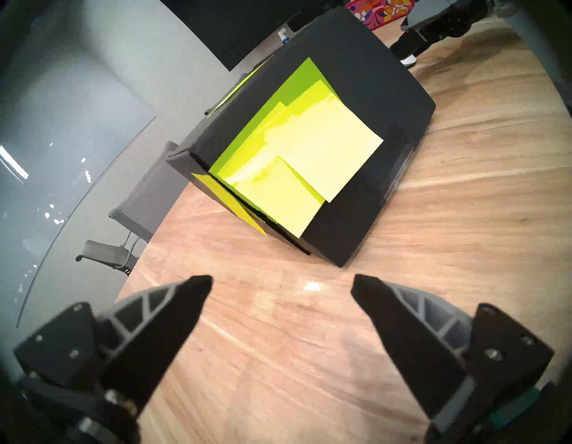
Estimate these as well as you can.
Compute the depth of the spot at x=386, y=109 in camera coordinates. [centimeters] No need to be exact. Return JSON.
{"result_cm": 20}
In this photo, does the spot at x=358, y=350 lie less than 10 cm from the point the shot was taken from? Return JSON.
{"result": false}
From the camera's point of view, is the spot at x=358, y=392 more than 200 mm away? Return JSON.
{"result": false}
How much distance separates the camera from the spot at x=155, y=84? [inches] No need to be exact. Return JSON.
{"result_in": 77}
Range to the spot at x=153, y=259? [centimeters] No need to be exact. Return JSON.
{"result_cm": 60}
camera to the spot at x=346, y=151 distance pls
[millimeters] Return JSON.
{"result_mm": 174}
